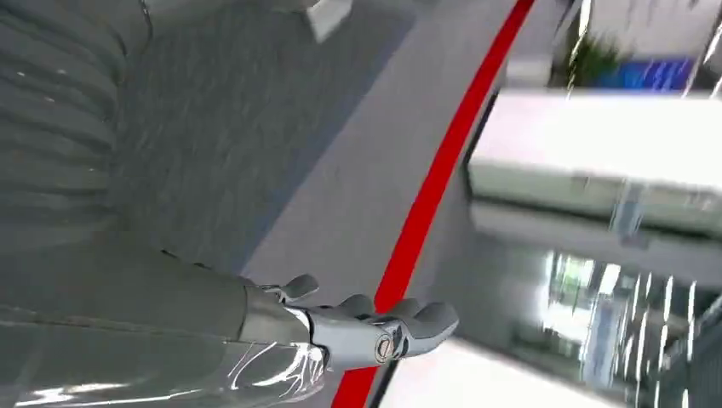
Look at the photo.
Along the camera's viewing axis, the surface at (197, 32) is 105.6 centimeters out.
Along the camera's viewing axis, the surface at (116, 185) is 94.4 centimeters out.
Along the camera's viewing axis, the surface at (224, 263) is 121.4 centimeters out.
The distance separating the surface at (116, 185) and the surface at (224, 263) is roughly 40.6 centimeters.
